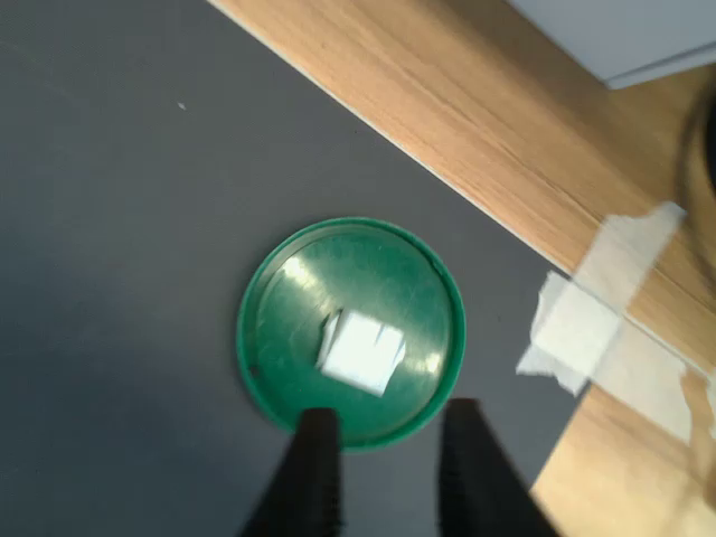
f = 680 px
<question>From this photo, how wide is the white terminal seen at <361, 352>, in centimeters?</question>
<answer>About 2.8 cm across.</answer>
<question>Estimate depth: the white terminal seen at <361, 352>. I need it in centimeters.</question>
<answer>24.9 cm.</answer>
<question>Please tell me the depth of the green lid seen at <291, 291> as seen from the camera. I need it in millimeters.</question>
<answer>The green lid seen at <291, 291> sits about 249 mm away.</answer>
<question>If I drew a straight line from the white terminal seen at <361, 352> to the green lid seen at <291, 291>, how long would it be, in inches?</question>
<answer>It comes to 1.4 in.</answer>
